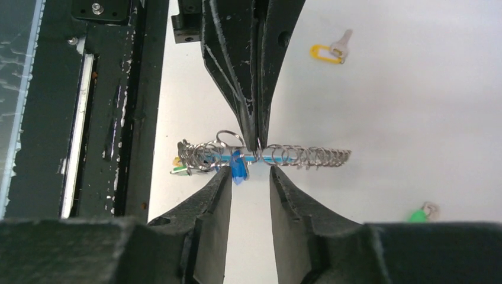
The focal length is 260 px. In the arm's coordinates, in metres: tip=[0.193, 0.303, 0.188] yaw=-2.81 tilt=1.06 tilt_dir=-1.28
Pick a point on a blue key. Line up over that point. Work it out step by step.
Blue key: pixel (238, 171)
Where the gripper would land: (246, 174)
Offset right in the image ≈ -0.006 m
Offset up in the image ≈ 0.002 m
Image right, in the arm's axes = (cos(yaw), sin(yaw)) = (cos(-2.81), sin(-2.81)) = (-0.946, -0.326)
Image up, in the arm's axes = (-sin(yaw), cos(yaw)) = (0.326, -0.946)
Move = offset right × image right + offset up × image up = -0.006 × (-0.946, -0.326) + 0.002 × (0.326, -0.946) = (0.006, 0.000) m
Goal = tip + move = (0.193, 0.303) + (0.006, 0.000) = (0.199, 0.303) m
Distance to move = √(0.006² + 0.000²) = 0.006 m
Lined up before moving (within 0.02 m)? 0.006 < 0.02, so yes
